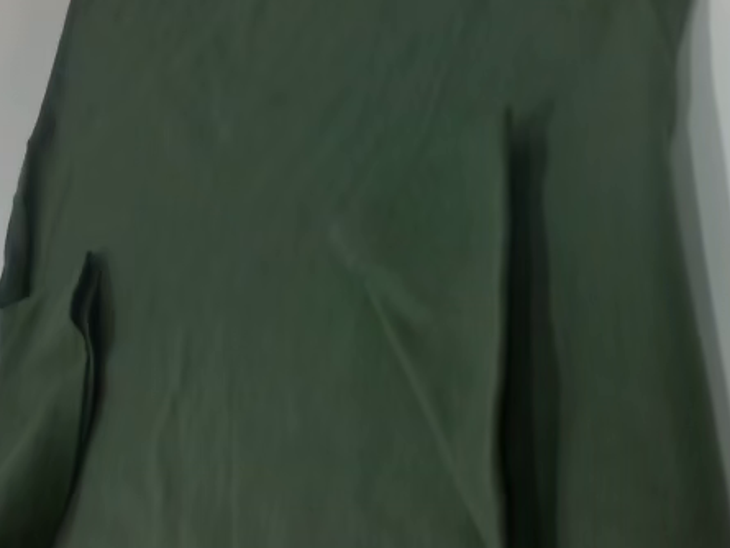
[request] How much larger is the depth of the surface at column 48, row 61 than that of the surface at column 45, row 260?
(A) 6.0 in
(B) 12.0 in
[reply] A
[request] How far is the surface at column 33, row 276 from where the picture was taken?
(A) 24.2 in
(B) 41.3 in
[reply] A
[request] I want to know how far the surface at column 284, row 427 is from the camera.
(A) 14.1 in
(B) 7.5 in
[reply] A
[request] Estimate how far the surface at column 118, row 343 lies from the surface at column 45, row 260 in the physical scene.
(A) 9.6 in
(B) 6.0 in
(C) 15.3 in
(D) 24.3 in
[reply] B
[request] Give an estimate of the distance between the surface at column 48, row 61 and the surface at column 284, row 427.
(A) 5.6 in
(B) 10.5 in
(C) 19.9 in
[reply] C
[request] Let me check the distance from the surface at column 33, row 276 to the surface at column 58, row 452.
(A) 4.1 in
(B) 6.8 in
[reply] B
